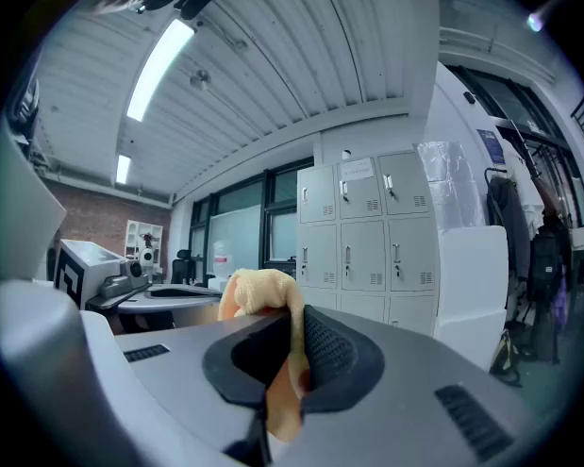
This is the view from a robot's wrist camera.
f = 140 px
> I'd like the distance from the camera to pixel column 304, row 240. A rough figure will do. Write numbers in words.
One hundred three centimetres
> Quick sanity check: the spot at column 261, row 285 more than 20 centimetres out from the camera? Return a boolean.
False
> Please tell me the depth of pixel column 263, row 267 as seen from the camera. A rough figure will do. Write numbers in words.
Two hundred eleven centimetres
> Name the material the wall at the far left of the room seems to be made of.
Reddish-brown brick
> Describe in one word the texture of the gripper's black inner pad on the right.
Textured
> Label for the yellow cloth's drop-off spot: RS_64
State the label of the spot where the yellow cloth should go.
RS_64
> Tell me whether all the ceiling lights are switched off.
No, the ceiling lights are on.
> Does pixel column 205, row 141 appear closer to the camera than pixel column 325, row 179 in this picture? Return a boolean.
False
